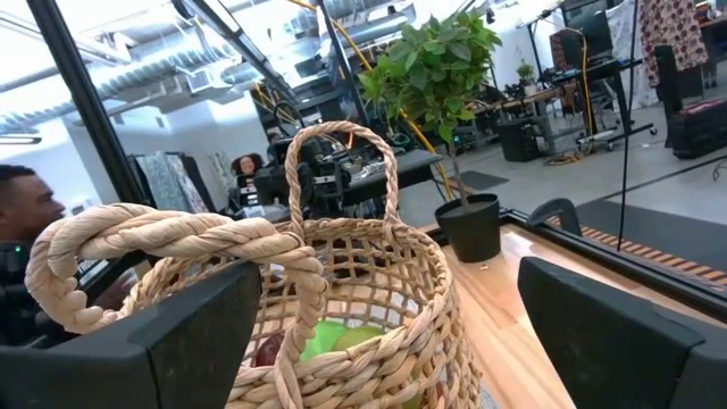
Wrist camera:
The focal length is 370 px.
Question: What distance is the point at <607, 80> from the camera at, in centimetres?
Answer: ~463.6 centimetres

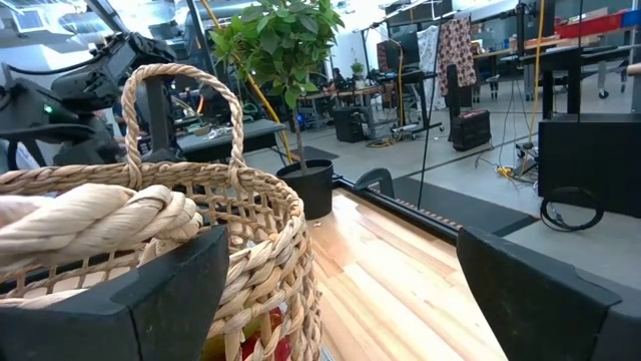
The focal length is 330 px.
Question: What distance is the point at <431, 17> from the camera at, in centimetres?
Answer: ~488.5 centimetres

